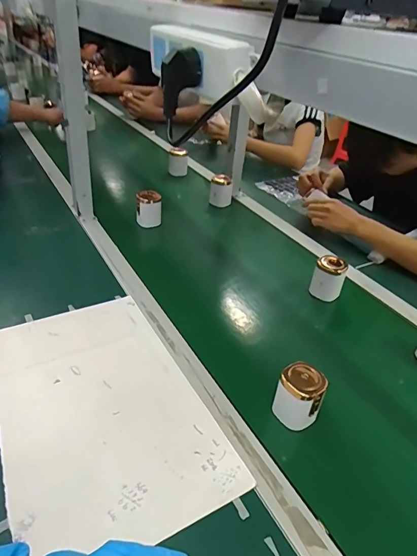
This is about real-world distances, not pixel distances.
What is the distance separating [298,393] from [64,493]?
0.984 feet

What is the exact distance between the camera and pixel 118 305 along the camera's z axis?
2.339 feet

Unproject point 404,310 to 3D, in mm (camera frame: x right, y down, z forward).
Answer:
(359, 60, 741)

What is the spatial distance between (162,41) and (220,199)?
0.693 m

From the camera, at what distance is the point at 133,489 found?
45.7cm

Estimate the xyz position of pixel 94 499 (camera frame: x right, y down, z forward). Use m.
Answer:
(-0.125, 0.243, 0.443)

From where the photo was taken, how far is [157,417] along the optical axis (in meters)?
0.548

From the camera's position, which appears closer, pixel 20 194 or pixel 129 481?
pixel 129 481

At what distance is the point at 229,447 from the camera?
0.508 m

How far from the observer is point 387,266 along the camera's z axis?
3.079 ft

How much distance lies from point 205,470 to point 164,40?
492mm

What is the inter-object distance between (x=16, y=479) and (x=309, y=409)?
1.180ft

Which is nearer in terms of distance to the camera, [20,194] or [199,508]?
[199,508]

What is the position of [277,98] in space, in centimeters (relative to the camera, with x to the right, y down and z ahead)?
(6.5, -16.8, 37.7)

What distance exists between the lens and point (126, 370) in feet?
2.011

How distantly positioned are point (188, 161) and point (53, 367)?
84.9 centimetres

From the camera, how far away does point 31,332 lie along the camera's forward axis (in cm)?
66.0

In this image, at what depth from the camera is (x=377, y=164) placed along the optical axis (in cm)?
107.5

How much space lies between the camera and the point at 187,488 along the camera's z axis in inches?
18.31

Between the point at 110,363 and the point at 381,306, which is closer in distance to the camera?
the point at 110,363

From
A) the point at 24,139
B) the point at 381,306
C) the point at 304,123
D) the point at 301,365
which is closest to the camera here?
the point at 301,365

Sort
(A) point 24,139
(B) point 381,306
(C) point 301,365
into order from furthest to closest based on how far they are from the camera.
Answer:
(A) point 24,139, (B) point 381,306, (C) point 301,365

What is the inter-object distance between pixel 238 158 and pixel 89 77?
1.837 m
